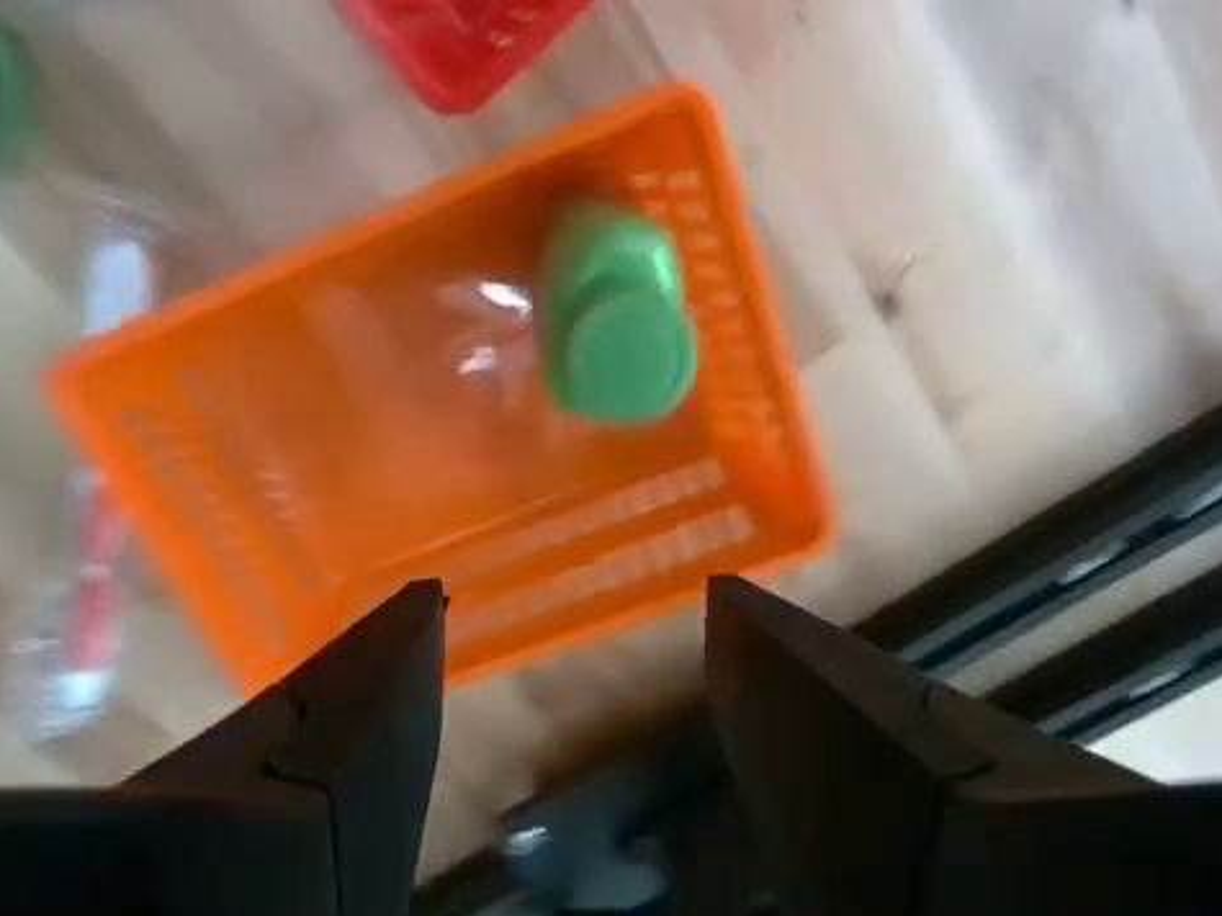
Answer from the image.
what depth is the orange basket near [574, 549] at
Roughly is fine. 9 in.
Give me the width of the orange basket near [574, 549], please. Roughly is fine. Something like 6 in.
